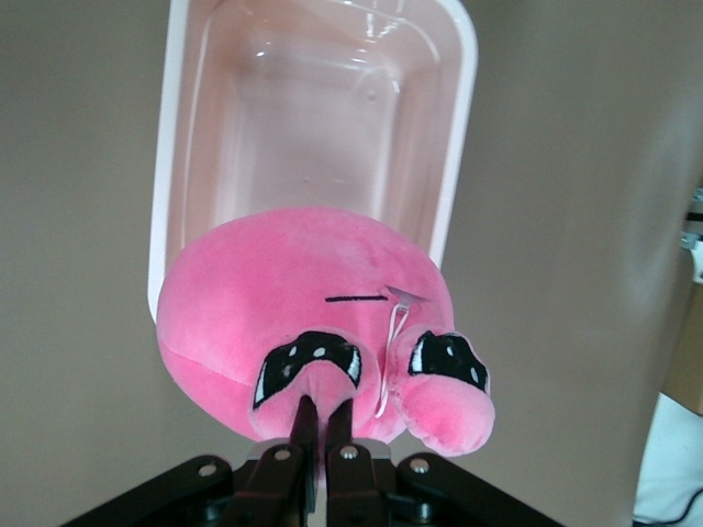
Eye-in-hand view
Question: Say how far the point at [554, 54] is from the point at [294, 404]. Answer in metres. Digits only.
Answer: 0.523

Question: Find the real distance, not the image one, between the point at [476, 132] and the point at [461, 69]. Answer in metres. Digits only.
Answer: 0.161

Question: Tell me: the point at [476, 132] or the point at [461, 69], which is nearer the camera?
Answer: point at [461, 69]

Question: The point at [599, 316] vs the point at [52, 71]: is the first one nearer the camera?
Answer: No

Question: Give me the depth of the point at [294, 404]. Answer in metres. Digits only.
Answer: 0.158

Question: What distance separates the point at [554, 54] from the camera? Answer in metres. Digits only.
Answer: 0.498

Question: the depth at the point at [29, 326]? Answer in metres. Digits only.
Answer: 0.466

